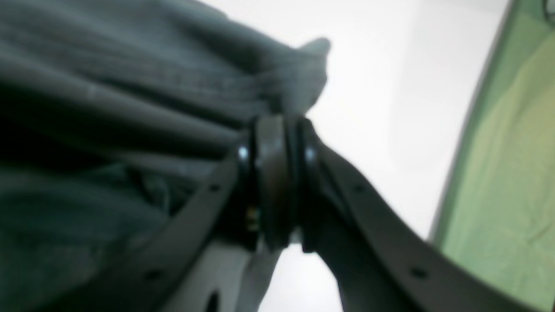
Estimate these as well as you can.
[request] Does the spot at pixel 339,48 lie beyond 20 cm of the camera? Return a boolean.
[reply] True
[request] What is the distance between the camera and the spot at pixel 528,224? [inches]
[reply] 13.6 in.
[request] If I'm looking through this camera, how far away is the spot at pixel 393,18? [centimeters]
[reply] 27.5 cm.
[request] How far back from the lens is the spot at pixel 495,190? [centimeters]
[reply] 32.2 cm.
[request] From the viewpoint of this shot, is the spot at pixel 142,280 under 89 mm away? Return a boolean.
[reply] True
